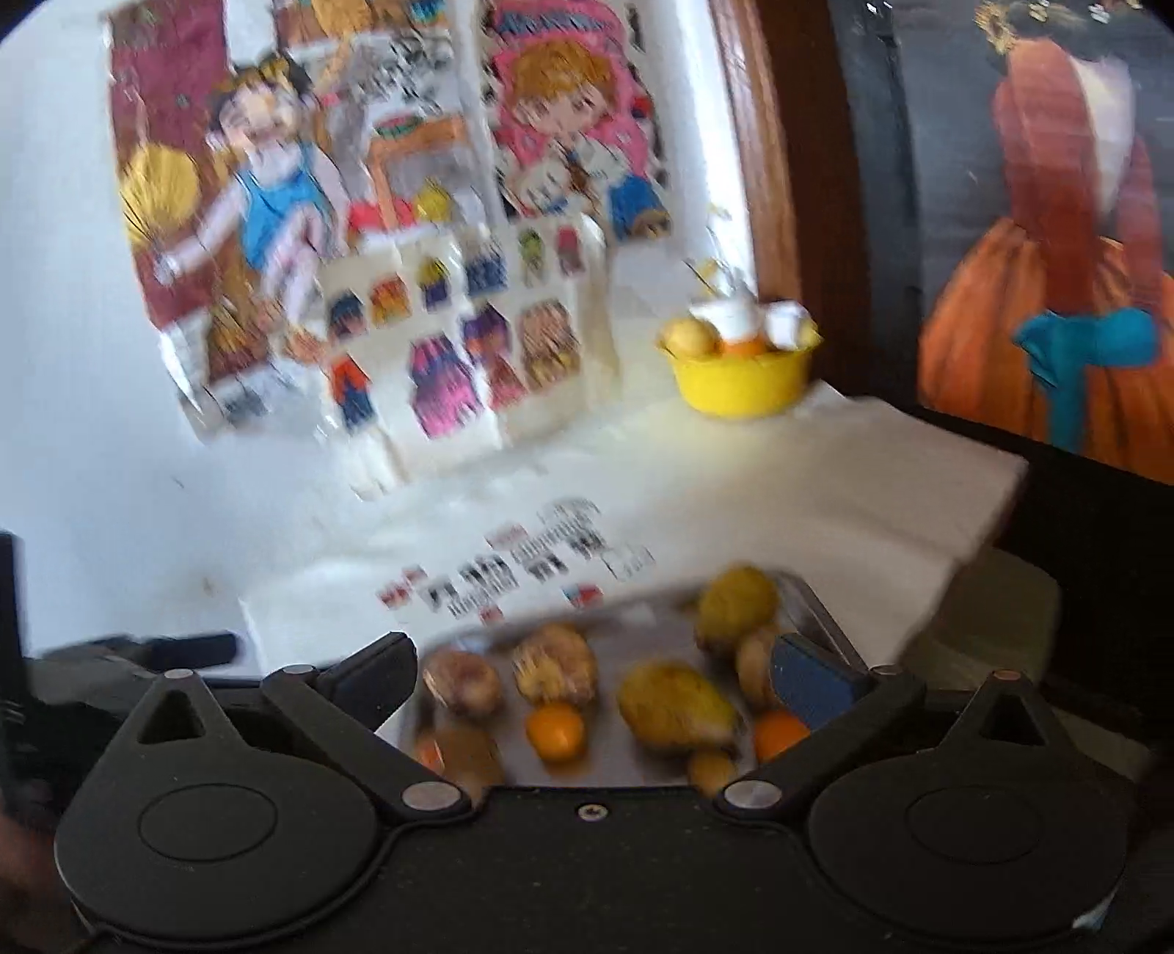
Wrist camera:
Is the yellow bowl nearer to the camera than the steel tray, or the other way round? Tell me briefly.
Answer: The steel tray, it seems.
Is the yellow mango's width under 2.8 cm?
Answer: no
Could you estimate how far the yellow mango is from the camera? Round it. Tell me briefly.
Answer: Roughly 34 cm.
